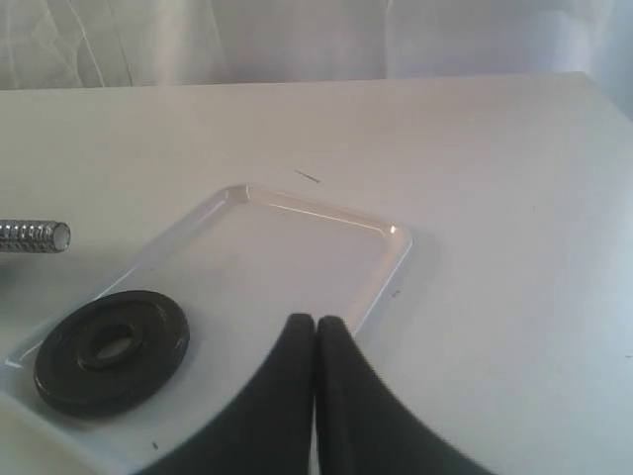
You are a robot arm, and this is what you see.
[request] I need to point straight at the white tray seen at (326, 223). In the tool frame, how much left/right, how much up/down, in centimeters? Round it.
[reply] Right 1 centimeter; down 8 centimeters
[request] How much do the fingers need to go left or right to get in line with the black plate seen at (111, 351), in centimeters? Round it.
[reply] Left 13 centimeters
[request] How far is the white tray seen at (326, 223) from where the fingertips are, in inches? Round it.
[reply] 12 inches
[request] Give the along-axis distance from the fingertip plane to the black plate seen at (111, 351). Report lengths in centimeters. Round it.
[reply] 17 centimeters
